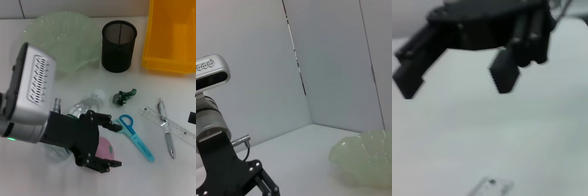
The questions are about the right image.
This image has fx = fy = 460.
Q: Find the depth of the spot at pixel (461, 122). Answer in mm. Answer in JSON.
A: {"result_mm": 491}
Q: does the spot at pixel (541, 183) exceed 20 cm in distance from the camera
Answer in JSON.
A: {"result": true}
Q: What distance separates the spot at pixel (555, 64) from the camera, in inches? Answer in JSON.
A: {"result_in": 22.9}
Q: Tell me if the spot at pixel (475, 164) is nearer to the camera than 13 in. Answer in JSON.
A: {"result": false}
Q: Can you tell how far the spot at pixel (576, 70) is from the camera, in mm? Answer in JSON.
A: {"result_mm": 562}
